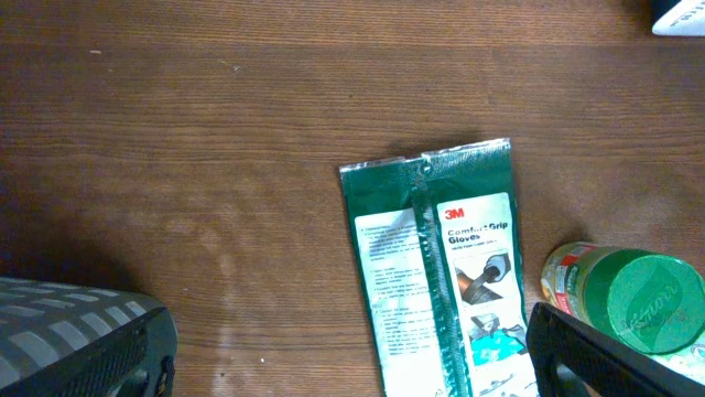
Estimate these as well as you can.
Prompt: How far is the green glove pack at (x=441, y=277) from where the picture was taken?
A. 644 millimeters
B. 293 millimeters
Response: B

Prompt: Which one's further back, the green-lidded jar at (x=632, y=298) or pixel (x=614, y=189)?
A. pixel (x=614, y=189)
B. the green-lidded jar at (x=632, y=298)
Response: A

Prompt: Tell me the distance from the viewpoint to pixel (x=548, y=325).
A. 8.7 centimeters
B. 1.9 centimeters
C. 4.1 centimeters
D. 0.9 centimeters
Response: A

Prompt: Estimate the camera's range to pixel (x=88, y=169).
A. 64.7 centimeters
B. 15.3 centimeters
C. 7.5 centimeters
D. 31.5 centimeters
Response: D

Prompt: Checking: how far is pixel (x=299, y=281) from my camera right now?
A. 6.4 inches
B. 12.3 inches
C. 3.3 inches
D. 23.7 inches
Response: B

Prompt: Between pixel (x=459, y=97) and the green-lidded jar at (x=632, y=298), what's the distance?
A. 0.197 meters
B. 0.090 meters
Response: A

